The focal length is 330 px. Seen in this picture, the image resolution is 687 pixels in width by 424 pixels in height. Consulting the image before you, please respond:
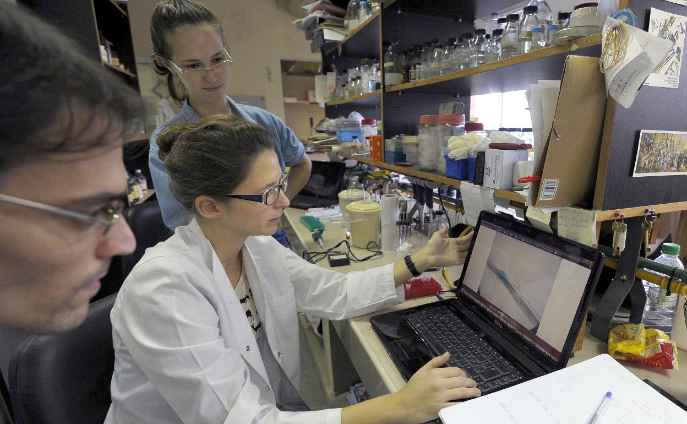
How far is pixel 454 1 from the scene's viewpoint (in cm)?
129

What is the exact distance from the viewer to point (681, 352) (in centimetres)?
76

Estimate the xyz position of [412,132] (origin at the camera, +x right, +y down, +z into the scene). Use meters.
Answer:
(0.35, -0.40, 1.64)

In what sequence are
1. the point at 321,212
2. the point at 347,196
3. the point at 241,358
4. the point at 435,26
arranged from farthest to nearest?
the point at 321,212 → the point at 347,196 → the point at 435,26 → the point at 241,358

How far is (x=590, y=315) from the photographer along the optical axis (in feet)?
2.94

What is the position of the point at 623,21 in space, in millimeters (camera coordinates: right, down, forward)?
(496, -338, 576)

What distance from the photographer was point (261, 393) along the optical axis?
878 millimetres

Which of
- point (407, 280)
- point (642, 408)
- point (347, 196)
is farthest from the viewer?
point (347, 196)

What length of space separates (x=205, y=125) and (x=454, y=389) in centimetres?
85

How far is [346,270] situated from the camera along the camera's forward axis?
4.44 ft

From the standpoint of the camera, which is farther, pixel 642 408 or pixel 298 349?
pixel 298 349

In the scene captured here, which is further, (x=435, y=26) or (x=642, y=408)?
(x=435, y=26)

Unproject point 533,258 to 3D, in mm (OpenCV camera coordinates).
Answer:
(466, 114, 798)

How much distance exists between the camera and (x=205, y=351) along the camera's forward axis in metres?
0.67

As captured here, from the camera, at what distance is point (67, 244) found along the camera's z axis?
0.38m

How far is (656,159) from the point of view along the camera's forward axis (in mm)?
709

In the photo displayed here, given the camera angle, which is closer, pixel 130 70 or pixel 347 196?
pixel 347 196

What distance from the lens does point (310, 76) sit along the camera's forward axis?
4547mm

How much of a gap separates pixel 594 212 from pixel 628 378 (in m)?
0.32

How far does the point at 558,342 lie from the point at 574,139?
43 centimetres

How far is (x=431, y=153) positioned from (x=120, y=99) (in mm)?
1105

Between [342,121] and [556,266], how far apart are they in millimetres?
1696

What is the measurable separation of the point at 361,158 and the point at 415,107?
1.50ft
